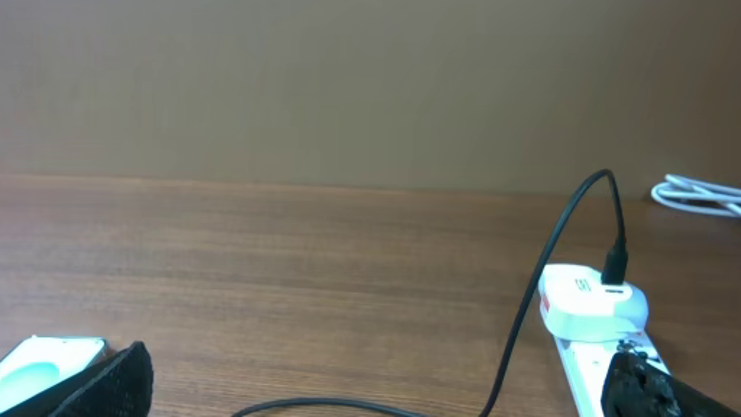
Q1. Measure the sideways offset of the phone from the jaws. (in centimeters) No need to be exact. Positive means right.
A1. -24

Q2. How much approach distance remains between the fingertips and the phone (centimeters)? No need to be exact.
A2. 19

